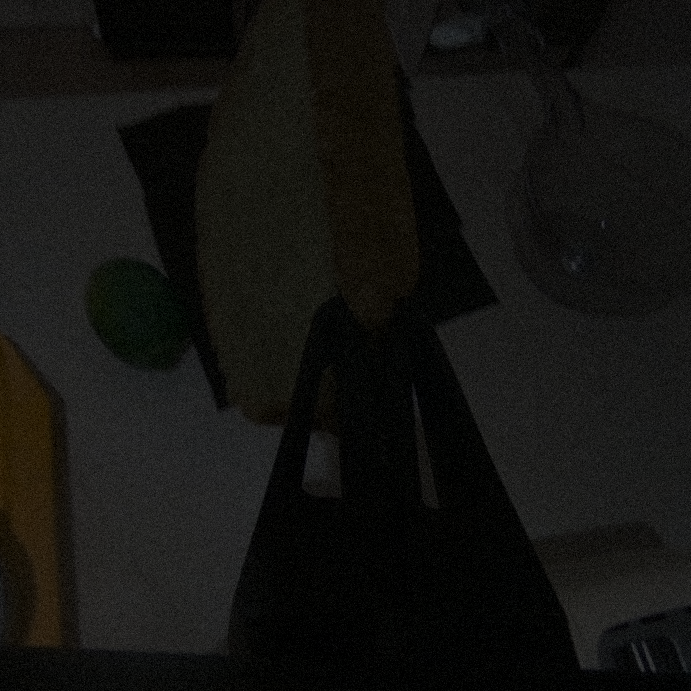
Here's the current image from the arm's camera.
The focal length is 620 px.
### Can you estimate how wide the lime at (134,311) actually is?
Roughly 8.7 cm.

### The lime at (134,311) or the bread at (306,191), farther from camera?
The lime.

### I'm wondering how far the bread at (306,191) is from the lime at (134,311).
Roughly 33.3 cm.

